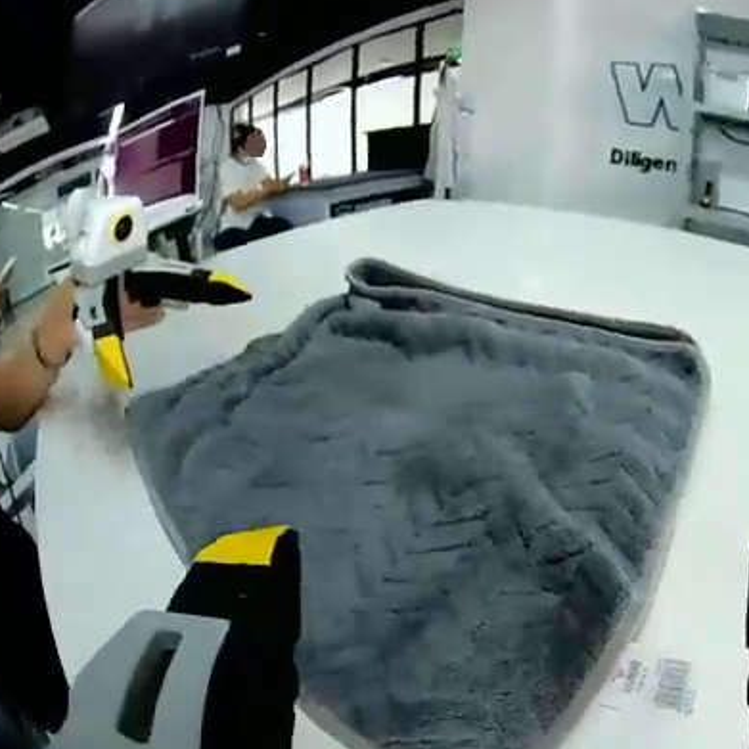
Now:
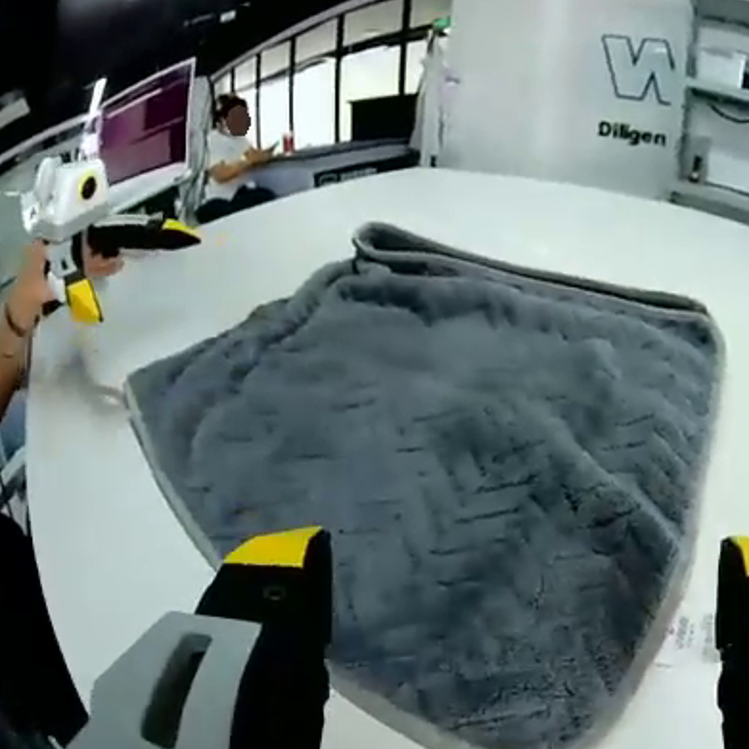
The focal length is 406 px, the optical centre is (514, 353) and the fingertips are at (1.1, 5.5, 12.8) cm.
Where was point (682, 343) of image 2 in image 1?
[665, 375]
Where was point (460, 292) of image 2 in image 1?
[441, 327]
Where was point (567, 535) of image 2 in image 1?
[517, 571]
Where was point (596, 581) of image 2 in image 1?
[541, 619]
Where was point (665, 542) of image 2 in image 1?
[615, 584]
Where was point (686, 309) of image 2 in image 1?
[672, 339]
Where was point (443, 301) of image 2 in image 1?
[423, 337]
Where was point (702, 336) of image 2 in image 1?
[687, 366]
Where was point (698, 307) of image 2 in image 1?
[684, 337]
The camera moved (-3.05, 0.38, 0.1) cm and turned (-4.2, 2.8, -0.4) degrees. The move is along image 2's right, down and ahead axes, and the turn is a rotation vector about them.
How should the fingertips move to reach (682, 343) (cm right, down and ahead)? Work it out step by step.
In image 1: (665, 375)
Lens distortion: too large to triangulate
Depth ~ 29.0 cm
Right of the camera ~ 12.8 cm
Down from the camera ~ -0.7 cm
From the fingertips = (right, down, depth) - fingertips = (12.8, -0.7, 29.0) - (1.1, 5.5, 12.8) = (11.7, -6.2, 16.2) cm
Would closing now pinch that exact spot? no
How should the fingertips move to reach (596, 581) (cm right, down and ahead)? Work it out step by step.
In image 1: (541, 619)
Lens distortion: too large to triangulate
Depth ~ 14.3 cm
Right of the camera ~ 3.3 cm
Down from the camera ~ 9.2 cm
From the fingertips = (right, down, depth) - fingertips = (3.3, 9.2, 14.3) - (1.1, 5.5, 12.8) = (2.2, 3.7, 1.5) cm
Would closing now pinch that exact spot? no
